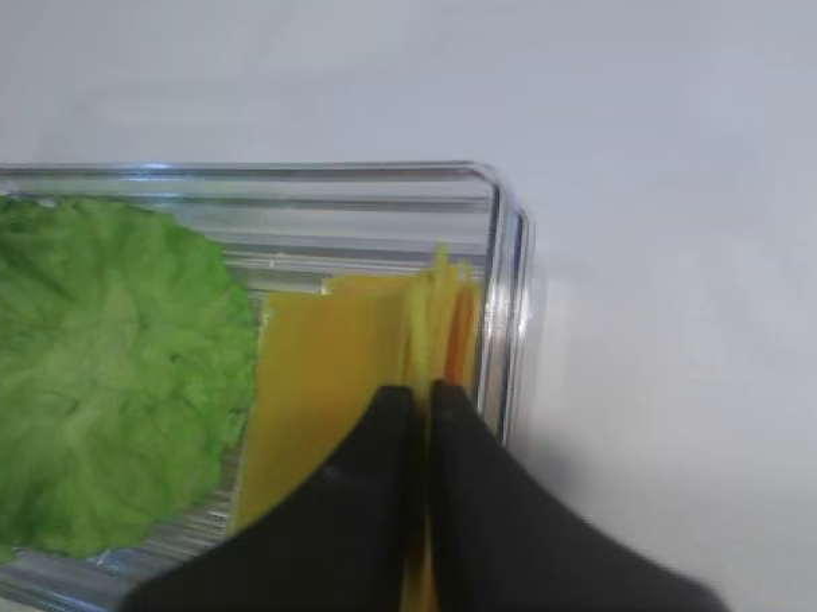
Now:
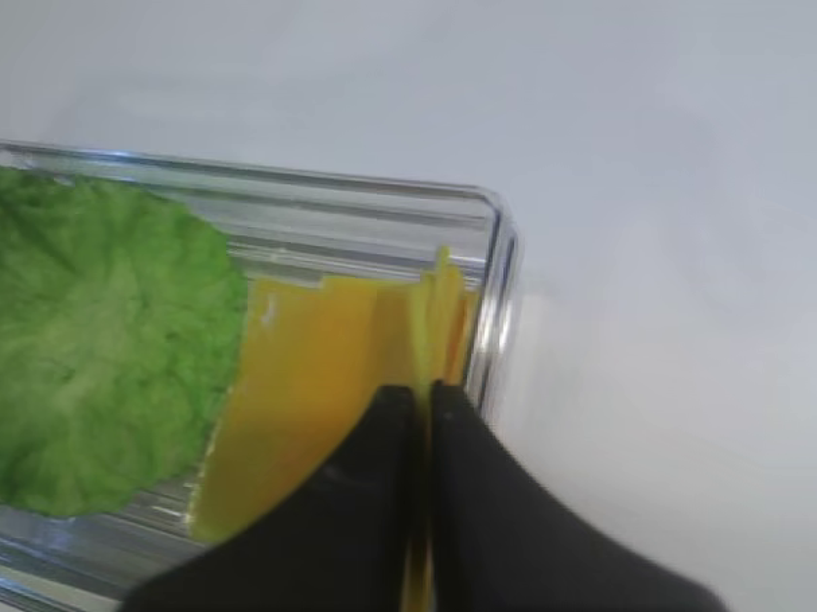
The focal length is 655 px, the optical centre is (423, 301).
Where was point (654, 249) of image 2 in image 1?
[684, 215]
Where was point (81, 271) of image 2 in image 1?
[74, 296]
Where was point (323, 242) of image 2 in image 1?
[325, 241]
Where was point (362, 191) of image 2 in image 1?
[361, 183]
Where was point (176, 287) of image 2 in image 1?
[175, 304]
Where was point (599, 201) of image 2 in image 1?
[618, 168]
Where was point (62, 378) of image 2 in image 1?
[67, 411]
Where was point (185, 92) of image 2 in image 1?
[168, 96]
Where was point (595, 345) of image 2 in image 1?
[627, 326]
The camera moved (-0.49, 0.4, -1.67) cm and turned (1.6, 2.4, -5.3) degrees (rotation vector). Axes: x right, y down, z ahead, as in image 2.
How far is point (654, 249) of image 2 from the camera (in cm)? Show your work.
Same point in image 1: (684, 215)
Lens distortion: small
With the camera's turn undone = (684, 215) rotated by (-1.6, -2.4, 5.3) degrees = (658, 257)
Shift in y = 257 - 249 = 8 px, too small to triangulate
Estimated depth ≈ 22.2 cm
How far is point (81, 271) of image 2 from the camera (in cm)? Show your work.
Same point in image 1: (74, 296)
Lens distortion: small
With the camera's turn undone = (74, 296) rotated by (-1.6, -2.4, 5.3) degrees = (39, 280)
Shift in x = 39 - 81 = -42 px
Pixels from centre = 39 - 423 = -384 px
Depth = (focal length · move right - pixels from centre · move ahead) / shift = (655 · (-0.49) - (-384) · (-1.67)) / (-42) = (-320.95 - 641.28) / (-42) = -962.23 / (-42) = 22.9 cm
